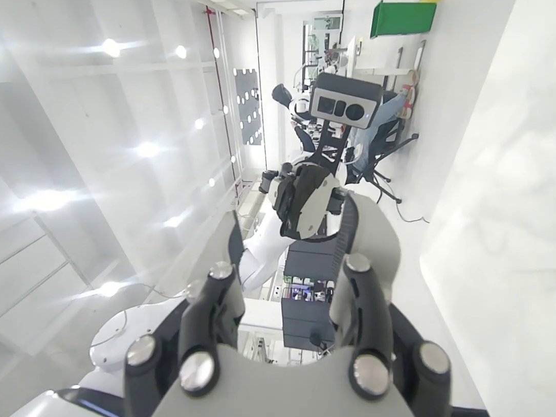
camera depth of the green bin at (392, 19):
1902 mm
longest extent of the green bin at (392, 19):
485 mm
